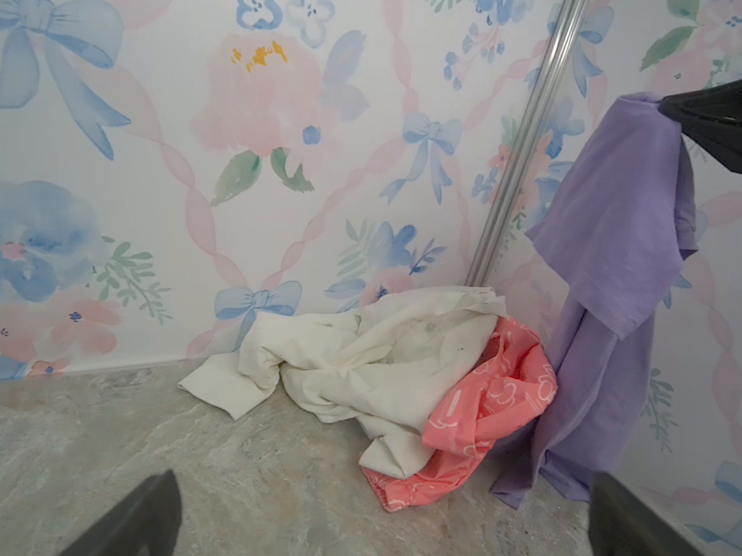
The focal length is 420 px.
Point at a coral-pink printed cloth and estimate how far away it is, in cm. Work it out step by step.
Pixel: (485, 415)
Edge pixels: (389, 510), (541, 343)
Size in pixels = √((541 - 389)² + (510 - 343)²) = 226 px
Physical size ≈ 24.6 cm
Depth = focal length · physical size / size in pixels = 420 · 24.6 / 226 = 45.7 cm
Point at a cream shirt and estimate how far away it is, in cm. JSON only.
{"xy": [361, 363], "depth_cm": 59.2}
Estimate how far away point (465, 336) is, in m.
0.59
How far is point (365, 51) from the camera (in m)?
0.64
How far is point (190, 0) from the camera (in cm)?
48.5
